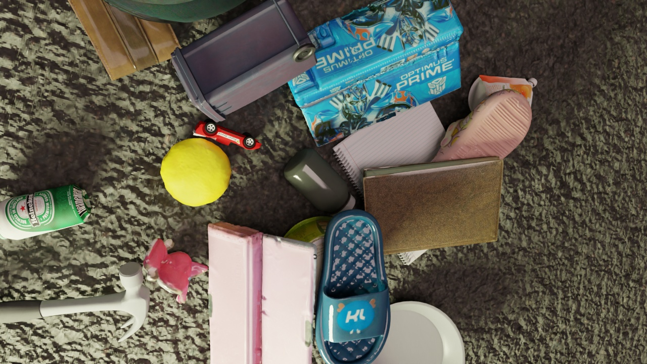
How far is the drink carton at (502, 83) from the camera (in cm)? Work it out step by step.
Opposite edges: (469, 91), (537, 84)
True span ≈ 11.3 cm
Span in the image = √((537 − 469)² + (91 − 84)²) = 68 px
Focal length ≈ 460 px
Distance = focal length × true span / span in the image = 460 × 11.3 / 68 = 76.4 cm
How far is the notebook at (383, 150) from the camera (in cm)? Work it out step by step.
Opposite edges: (352, 133), (425, 251)
True span ≈ 22.5 cm
Span in the image = √((425 − 352)² + (251 − 133)²) = 139 px
Distance = focal length × true span / span in the image = 460 × 22.5 / 139 = 74.5 cm
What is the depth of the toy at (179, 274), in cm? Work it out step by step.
Opposite edges: (155, 239), (202, 273)
True span ≈ 8.2 cm
Span in the image = √((202 − 155)² + (273 − 239)²) = 58 px
Distance = focal length × true span / span in the image = 460 × 8.2 / 58 = 65.0 cm
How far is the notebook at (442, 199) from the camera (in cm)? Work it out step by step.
Opposite edges: (364, 209), (500, 195)
True span ≈ 21.2 cm
Span in the image = √((500 − 364)² + (209 − 195)²) = 137 px
Distance = focal length × true span / span in the image = 460 × 21.2 / 137 = 71.2 cm
